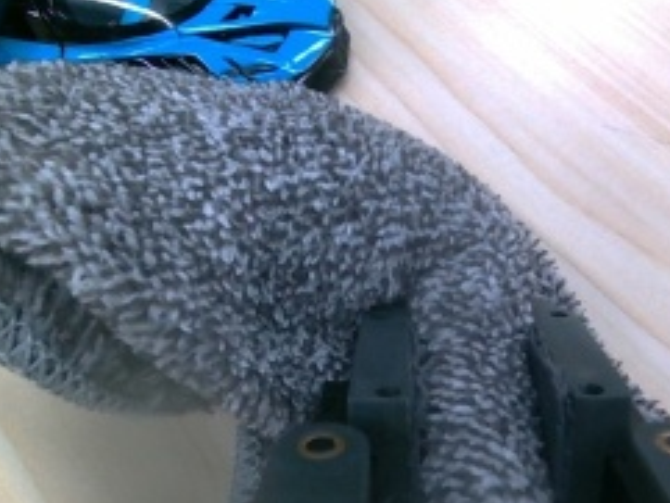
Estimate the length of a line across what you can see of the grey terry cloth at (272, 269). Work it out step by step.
True size ~ 5.3 cm
Edge pixels: (177, 410), (373, 120)
Size in pixels = sqrt((373 - 177)**2 + (410 - 120)**2) = 350 px
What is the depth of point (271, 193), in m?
0.081
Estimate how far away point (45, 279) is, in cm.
7.5
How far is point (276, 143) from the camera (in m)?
0.083
